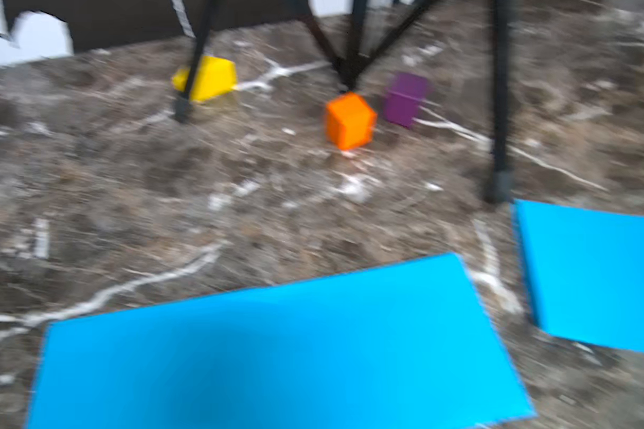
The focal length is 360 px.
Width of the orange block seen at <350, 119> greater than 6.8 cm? No
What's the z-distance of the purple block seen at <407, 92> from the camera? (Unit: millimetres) Seen from the camera, the purple block seen at <407, 92> lies at a depth of 308 mm.
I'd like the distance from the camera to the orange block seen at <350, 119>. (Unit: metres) Seen from the camera, the orange block seen at <350, 119> lies at a depth of 0.300 m.
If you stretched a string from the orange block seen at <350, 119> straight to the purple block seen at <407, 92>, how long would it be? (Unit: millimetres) The distance of the orange block seen at <350, 119> from the purple block seen at <407, 92> is about 57 mm.
